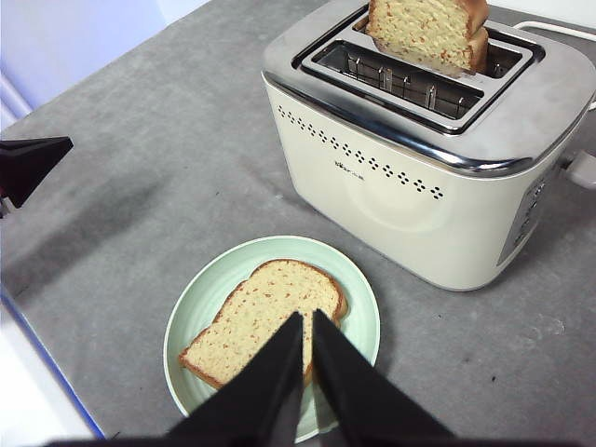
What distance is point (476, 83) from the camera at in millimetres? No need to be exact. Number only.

306

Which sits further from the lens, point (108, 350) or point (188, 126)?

point (188, 126)

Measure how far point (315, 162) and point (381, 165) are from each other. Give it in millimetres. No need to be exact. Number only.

90

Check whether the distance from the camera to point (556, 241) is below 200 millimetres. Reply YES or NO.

NO

